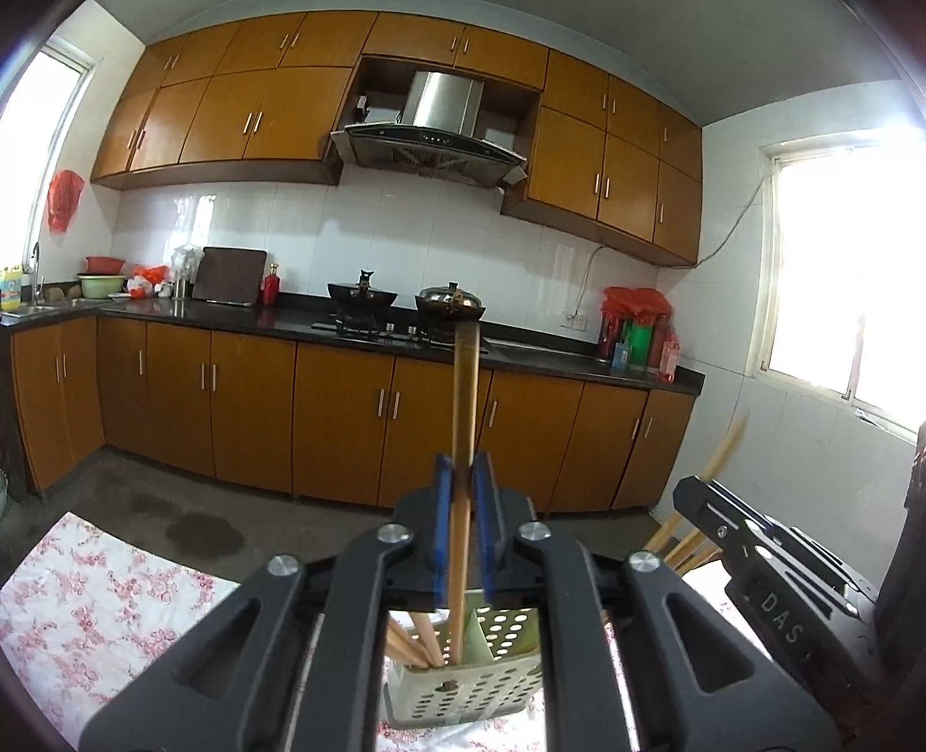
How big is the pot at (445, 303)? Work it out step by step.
Real size ≈ 28.6 cm
Edges: (415, 301), (480, 301)
Size in the image = 480 - 415 = 65 px
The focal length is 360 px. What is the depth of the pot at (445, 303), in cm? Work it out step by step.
Distance = focal length · real size / size in the image = 360 · 28.6 / 65 = 158.4 cm
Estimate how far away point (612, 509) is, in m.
1.816
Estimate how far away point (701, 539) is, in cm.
15.2
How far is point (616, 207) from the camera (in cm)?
152.4
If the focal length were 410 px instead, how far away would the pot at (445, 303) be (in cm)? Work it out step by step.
Distance = focal length · real size / size in the image = 410 · 28.6 / 65 = 180.4 cm
